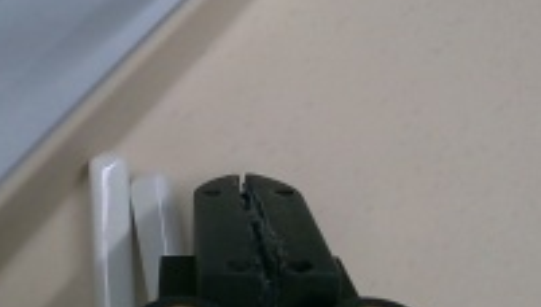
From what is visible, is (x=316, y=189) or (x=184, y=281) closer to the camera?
(x=184, y=281)

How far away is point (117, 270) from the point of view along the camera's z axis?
109 mm

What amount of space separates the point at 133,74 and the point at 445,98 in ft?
0.249

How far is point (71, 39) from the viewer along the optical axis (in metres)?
0.132

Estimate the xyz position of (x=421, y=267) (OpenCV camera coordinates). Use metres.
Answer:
(0.031, 0.024, 0.128)

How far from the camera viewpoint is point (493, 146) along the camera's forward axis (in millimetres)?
146

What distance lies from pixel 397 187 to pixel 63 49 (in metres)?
0.081

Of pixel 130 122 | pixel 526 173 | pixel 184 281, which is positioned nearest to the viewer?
pixel 184 281

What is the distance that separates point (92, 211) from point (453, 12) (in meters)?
0.106

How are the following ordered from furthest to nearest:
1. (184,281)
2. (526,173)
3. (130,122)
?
(526,173), (130,122), (184,281)

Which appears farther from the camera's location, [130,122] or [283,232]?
[130,122]

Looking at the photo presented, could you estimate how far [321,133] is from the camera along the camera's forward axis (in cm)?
13.6

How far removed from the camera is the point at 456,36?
15.7 cm

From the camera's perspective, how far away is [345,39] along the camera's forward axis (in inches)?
5.84

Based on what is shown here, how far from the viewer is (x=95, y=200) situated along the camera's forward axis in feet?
0.373

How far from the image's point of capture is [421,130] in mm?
143

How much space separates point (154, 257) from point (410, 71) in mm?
83

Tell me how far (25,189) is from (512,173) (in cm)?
10.9

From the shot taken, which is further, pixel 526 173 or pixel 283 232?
pixel 526 173

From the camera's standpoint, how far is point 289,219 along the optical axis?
0.292ft

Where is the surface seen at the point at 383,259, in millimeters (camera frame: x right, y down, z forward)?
(23, 23, 127)

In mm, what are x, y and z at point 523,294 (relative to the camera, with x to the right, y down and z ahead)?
(54, 31, 132)
